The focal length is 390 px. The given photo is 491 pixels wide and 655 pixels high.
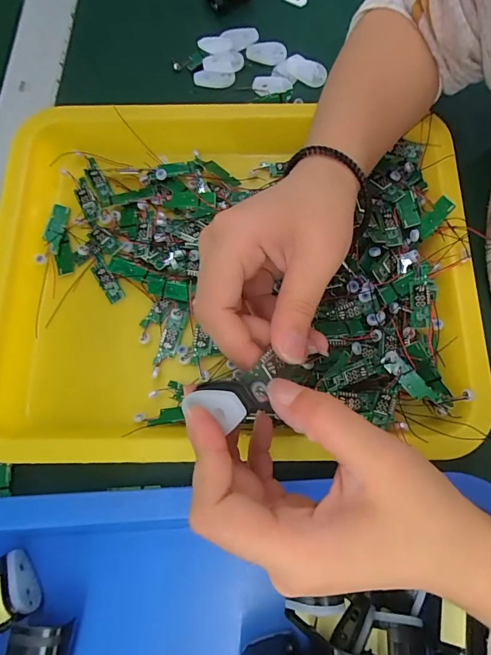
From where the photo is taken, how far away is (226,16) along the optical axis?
0.38m

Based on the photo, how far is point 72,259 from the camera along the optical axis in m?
0.31

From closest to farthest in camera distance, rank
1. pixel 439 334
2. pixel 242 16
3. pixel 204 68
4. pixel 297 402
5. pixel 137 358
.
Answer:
pixel 297 402
pixel 439 334
pixel 137 358
pixel 204 68
pixel 242 16

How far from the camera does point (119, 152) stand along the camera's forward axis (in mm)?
329

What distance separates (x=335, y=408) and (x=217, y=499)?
5.3 cm

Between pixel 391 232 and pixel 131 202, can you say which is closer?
pixel 391 232

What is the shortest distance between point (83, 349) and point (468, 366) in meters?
0.27

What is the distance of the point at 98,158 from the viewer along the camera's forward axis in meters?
0.33

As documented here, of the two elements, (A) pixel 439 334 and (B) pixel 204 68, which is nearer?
(A) pixel 439 334

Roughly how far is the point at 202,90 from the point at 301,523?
35.5cm

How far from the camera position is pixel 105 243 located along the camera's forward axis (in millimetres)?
304

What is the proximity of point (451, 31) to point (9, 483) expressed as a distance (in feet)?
1.31

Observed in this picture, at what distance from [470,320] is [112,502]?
24.9 centimetres

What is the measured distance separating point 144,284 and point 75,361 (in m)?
0.08

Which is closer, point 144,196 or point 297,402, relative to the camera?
point 297,402

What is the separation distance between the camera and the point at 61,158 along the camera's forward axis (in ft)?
1.06

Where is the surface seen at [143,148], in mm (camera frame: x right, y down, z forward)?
(-82, -145, 326)

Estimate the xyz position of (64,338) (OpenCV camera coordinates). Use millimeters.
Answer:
(-133, 8, 301)

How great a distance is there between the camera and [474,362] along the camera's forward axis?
0.808 feet

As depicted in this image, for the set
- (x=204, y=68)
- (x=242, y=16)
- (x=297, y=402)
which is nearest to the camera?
(x=297, y=402)

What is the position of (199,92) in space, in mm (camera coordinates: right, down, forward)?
(-39, -207, 350)

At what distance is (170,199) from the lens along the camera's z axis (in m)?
0.31

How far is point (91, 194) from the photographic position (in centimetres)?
32.4
